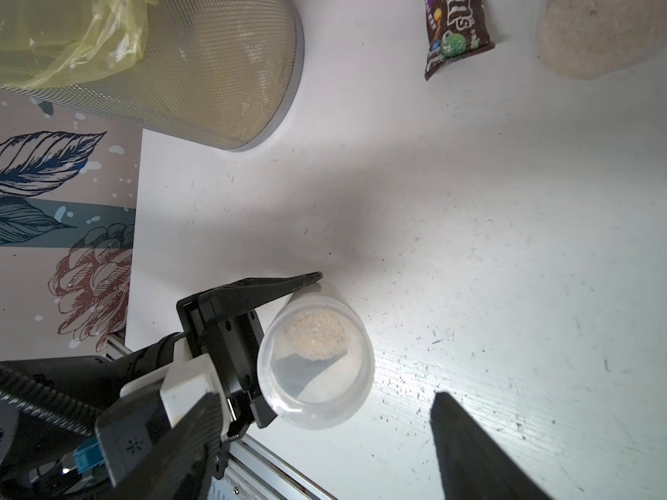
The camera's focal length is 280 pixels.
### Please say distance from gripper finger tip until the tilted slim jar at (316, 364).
about 4.5 centimetres

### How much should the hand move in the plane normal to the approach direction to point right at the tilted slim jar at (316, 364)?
left 0.6 centimetres, then down 2.4 centimetres

